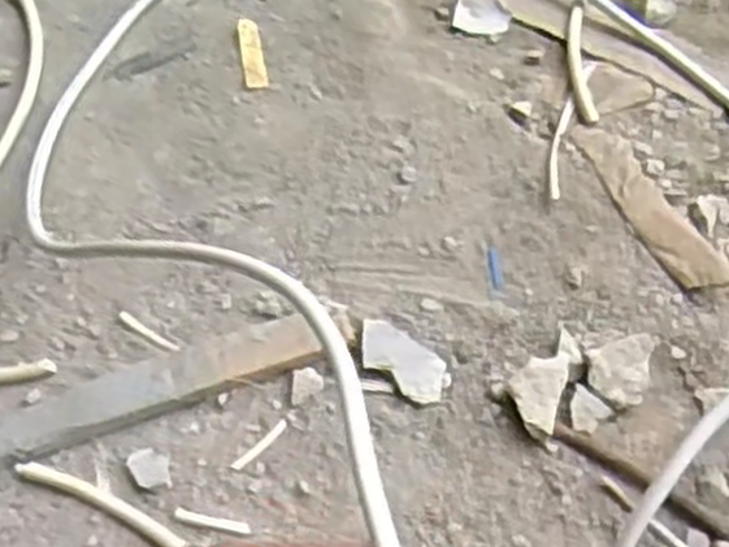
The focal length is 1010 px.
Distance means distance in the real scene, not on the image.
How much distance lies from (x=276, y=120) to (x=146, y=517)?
27.7 cm

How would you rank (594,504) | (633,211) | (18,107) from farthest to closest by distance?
(18,107) → (633,211) → (594,504)

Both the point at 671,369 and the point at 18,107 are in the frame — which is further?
the point at 18,107

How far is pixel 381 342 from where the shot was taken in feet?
1.97

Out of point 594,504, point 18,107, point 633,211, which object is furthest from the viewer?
point 18,107

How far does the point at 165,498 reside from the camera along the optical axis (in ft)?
1.91

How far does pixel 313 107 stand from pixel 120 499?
0.29 m

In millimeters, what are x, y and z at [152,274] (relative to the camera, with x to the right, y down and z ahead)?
(-135, 1, 658)

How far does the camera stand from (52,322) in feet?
2.13

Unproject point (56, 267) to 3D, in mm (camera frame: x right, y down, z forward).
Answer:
(-197, -4, 664)

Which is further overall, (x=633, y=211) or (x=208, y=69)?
(x=208, y=69)

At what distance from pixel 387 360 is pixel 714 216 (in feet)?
0.75

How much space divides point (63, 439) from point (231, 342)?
4.35 inches

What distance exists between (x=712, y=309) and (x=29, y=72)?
49.9 centimetres

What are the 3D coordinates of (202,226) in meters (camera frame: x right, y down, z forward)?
(-0.106, -0.031, 0.669)

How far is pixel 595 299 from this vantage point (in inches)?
24.04

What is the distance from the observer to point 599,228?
25.15 inches

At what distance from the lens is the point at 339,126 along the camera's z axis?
691 millimetres

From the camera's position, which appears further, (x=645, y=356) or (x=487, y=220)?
(x=487, y=220)

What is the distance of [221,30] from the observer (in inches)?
29.35

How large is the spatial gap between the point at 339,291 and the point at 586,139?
19.9cm

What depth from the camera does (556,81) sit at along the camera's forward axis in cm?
70.7

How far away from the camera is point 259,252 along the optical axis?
654mm
